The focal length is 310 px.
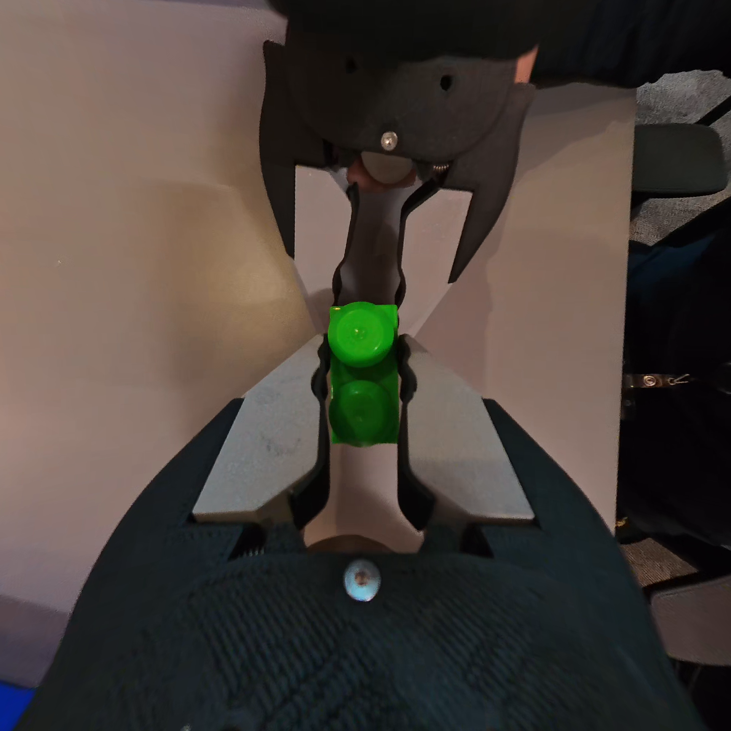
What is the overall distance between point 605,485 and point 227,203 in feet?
1.041

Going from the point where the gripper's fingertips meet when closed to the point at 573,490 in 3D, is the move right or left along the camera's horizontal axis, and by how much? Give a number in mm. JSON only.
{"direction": "right", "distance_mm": 46}

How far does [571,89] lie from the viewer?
232 mm

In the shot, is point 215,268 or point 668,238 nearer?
point 215,268

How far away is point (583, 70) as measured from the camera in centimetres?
21.7

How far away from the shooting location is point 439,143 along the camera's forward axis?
0.108 metres

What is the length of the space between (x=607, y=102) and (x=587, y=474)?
276 mm

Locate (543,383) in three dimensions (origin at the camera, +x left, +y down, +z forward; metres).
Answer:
(-0.122, 0.012, 0.210)

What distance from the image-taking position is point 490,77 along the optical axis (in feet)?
0.314

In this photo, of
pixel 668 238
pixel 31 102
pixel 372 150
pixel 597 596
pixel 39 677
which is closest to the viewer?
pixel 597 596

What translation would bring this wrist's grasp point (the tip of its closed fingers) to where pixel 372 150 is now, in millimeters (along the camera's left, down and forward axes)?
(-3, -64, -41)

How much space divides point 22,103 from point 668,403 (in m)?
0.563

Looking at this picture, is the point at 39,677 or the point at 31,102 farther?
the point at 31,102

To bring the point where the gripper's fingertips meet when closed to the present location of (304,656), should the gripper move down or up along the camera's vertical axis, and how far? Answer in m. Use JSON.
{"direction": "down", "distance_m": 0.054}

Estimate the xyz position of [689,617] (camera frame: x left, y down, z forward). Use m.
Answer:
(-0.337, 0.262, 0.319)

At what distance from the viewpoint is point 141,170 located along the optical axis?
0.205 metres

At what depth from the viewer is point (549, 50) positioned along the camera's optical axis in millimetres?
207

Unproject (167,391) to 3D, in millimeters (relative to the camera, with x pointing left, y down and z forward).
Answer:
(125, 16, 194)

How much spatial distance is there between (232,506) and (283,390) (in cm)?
3.9

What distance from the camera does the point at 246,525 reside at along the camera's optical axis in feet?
0.203

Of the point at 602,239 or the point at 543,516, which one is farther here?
the point at 602,239

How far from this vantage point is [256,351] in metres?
0.200

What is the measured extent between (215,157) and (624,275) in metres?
0.299

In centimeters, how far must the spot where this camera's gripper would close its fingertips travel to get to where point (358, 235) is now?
9.5

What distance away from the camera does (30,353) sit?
7.48 inches

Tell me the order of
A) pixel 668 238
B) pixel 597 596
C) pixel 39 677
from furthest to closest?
pixel 668 238
pixel 39 677
pixel 597 596

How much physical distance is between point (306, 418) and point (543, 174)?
254 millimetres
